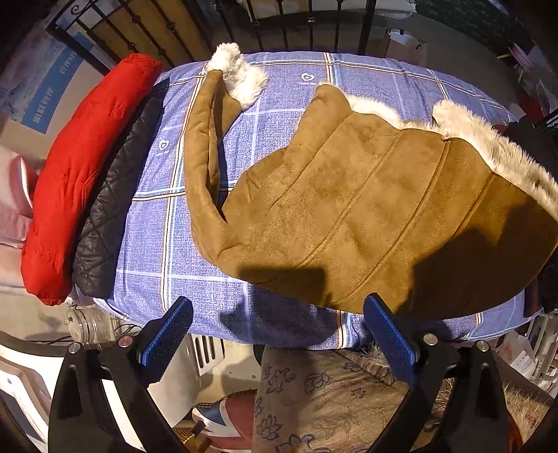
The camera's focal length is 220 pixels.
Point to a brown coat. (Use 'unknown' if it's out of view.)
(366,209)
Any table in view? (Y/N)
Y
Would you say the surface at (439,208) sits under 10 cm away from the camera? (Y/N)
N
